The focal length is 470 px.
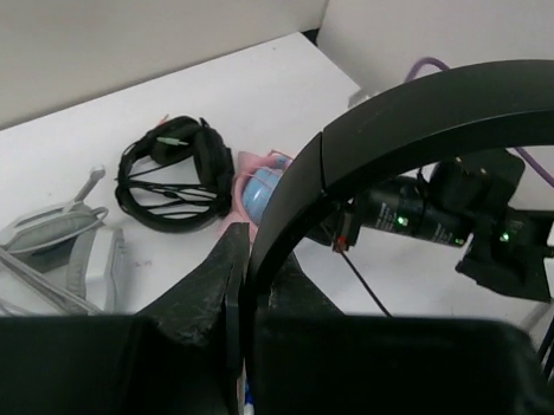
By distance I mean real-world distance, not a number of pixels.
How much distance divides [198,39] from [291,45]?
22.6 centimetres

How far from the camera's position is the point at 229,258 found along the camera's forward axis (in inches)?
4.49

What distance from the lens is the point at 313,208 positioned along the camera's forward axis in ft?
0.274

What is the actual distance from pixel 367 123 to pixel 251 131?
73.6cm

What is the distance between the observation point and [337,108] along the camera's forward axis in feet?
2.912

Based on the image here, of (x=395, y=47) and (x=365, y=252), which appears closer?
(x=365, y=252)

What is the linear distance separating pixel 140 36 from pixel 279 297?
74.3 cm

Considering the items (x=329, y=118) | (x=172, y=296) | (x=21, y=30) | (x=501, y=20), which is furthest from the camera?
(x=329, y=118)

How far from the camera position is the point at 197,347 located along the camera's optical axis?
5.1 centimetres

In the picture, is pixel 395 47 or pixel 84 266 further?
pixel 395 47

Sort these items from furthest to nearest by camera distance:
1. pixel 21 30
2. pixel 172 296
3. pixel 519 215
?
pixel 21 30, pixel 519 215, pixel 172 296

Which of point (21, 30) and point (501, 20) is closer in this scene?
point (21, 30)

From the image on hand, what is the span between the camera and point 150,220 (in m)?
0.643

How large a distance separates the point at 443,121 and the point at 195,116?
0.760 meters

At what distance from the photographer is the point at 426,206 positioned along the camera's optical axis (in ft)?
1.450

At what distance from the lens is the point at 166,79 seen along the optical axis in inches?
32.78

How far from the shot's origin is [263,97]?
862mm

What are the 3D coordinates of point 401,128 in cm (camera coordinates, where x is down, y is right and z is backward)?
(-1.3, 2.1, -7.6)

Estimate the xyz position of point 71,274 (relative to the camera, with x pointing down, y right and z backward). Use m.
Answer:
(0.074, -0.226, -0.515)

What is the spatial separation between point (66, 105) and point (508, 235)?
67.3cm

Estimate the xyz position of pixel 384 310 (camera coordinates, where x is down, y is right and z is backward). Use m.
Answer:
(0.146, 0.153, -0.668)

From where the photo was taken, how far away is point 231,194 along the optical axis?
68.0cm

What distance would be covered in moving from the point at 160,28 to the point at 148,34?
2.3 centimetres
